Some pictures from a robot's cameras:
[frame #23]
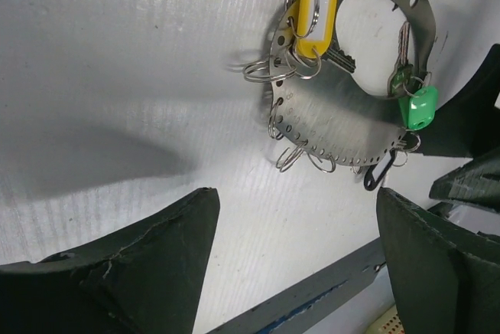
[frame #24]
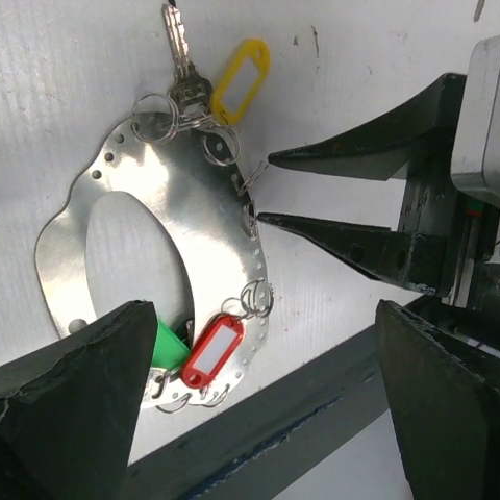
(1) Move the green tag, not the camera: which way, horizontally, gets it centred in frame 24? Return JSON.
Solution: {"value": "right"}
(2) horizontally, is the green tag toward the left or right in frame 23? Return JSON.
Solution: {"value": "right"}
